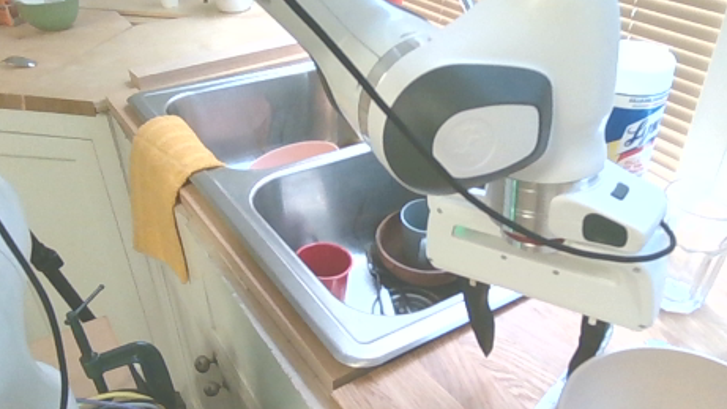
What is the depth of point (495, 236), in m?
0.513
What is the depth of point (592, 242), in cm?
44.9
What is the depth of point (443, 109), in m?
0.357
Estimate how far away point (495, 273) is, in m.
0.530
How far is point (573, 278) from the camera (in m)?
0.487
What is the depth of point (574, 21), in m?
0.371
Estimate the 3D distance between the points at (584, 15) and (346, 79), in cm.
16.0
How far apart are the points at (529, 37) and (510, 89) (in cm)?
3.7
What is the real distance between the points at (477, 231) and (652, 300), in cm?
14.5
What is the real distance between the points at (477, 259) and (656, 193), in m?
0.152
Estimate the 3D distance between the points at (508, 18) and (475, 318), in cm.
29.3
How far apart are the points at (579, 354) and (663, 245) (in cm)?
12.7
